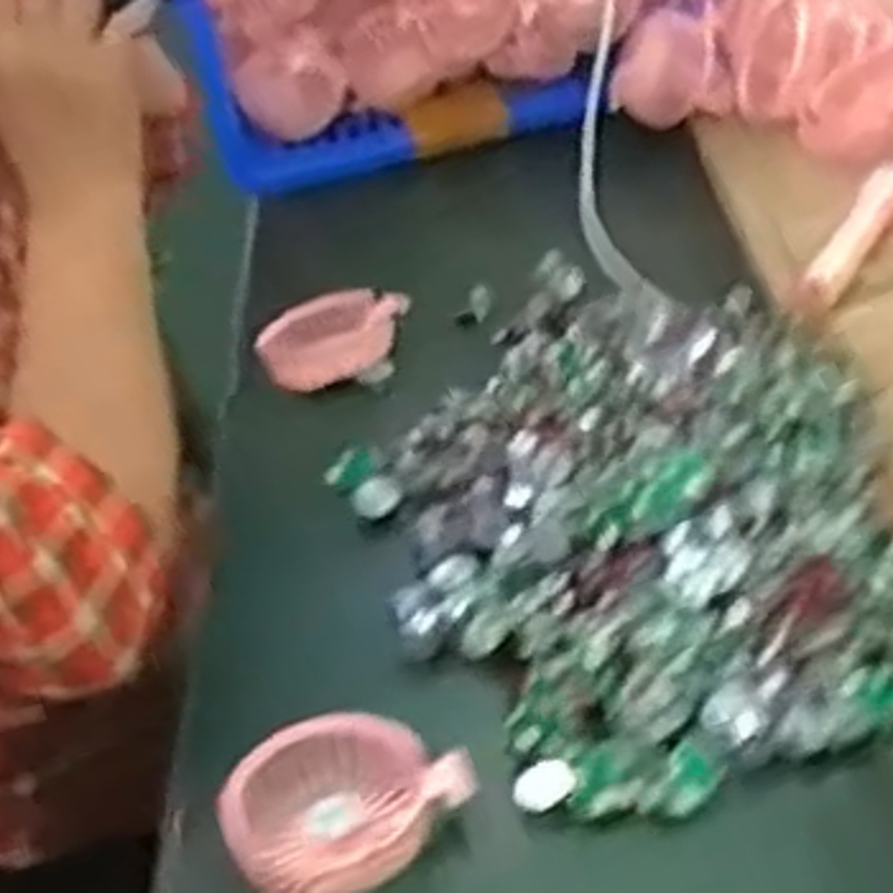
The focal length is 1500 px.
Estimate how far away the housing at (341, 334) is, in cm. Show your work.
Edge pixels: (255, 338), (407, 312)
Actual size ≈ 10.7 cm
Size in the image = √((407 − 255)² + (338 − 312)²) = 154 px
Depth = focal length × actual size ÷ size in the image = 1500 × 10.7 ÷ 154 = 104.2 cm
